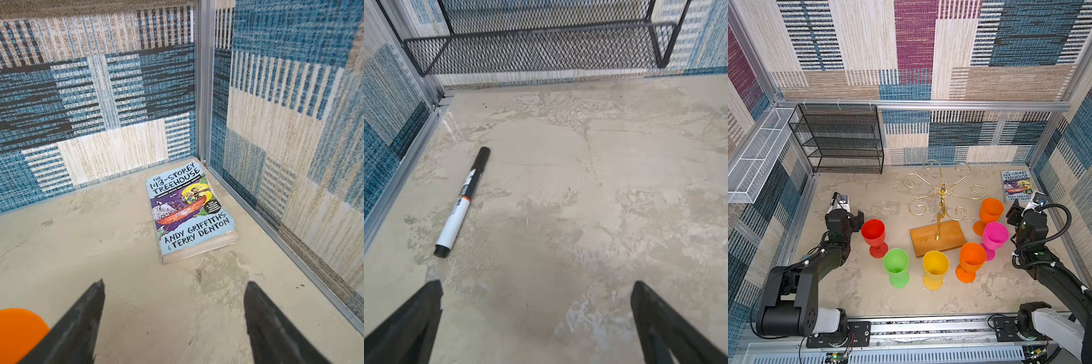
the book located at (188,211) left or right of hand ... right
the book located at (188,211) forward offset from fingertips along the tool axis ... 0.250 metres
